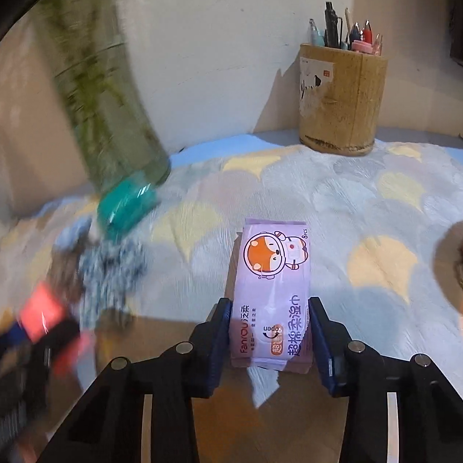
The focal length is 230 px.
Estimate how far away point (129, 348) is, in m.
0.110
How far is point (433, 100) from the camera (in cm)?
24.2
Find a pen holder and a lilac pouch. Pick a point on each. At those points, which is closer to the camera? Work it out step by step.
Pen holder: pixel (342, 84), depth ≈ 15.6 cm
Lilac pouch: pixel (269, 325), depth ≈ 10.5 cm
Comparison: 10.5 < 15.6
Closer to the camera: lilac pouch
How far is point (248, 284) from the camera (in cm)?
11.4
